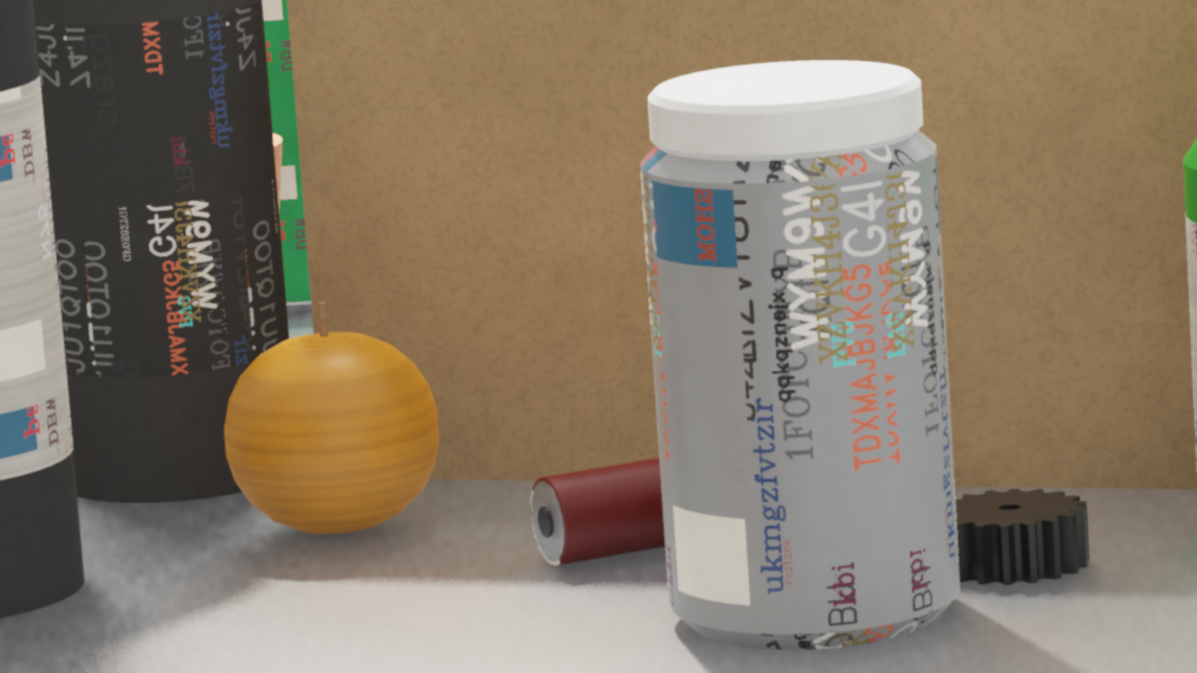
**depth from camera for the battery located at (598, 512)
(Unit: metres)**
1.50 m

**camera to the gear located at (1020, 536) distance pls
(Unit: metres)**
1.45 m

**Say how far the jar located at (800, 354) is from the gear located at (1020, 536). (Unit: metres)**
0.11 m

